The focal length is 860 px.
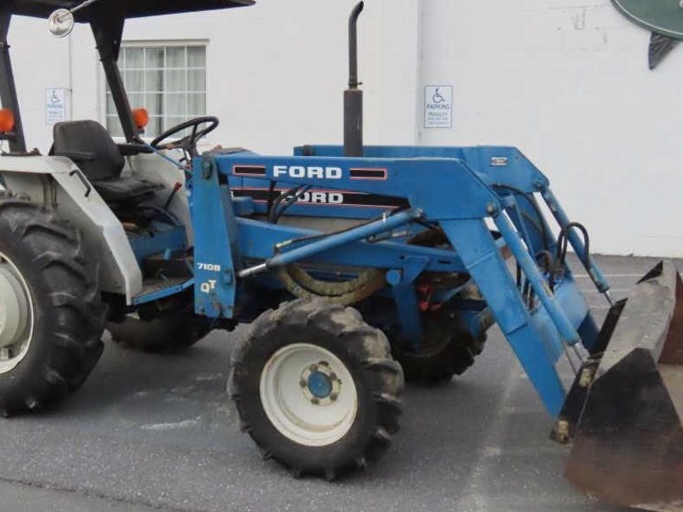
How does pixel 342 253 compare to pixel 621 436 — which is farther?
pixel 342 253

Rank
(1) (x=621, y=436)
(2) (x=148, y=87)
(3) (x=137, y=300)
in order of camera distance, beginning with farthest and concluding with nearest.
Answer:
(2) (x=148, y=87), (3) (x=137, y=300), (1) (x=621, y=436)

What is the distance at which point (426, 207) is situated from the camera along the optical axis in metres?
3.73

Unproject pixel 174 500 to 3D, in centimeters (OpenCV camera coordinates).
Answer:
(-70, 102, 359)

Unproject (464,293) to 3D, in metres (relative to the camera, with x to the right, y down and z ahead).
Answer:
(0.66, 0.20, 4.61)

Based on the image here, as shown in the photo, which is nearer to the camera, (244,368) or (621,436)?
(621,436)

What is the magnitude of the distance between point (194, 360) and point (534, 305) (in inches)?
96.7

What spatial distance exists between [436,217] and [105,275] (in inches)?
71.7

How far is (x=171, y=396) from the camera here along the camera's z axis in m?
4.90

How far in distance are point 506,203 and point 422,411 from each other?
1.26 metres

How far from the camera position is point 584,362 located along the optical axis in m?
3.67

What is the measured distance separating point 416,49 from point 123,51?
401 cm

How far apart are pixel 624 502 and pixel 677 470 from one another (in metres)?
0.23

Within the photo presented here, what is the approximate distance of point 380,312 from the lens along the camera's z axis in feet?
14.8

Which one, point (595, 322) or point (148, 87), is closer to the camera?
point (595, 322)

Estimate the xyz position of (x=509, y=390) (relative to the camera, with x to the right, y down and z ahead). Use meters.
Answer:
(0.98, 0.79, 5.07)

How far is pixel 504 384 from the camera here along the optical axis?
5179mm

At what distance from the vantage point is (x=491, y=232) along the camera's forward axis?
3.83 metres

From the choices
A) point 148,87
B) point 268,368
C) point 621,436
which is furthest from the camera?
point 148,87

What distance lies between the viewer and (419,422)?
177 inches

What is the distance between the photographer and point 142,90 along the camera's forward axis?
11.0 m

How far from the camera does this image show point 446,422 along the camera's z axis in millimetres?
4525

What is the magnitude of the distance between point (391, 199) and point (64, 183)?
1686mm
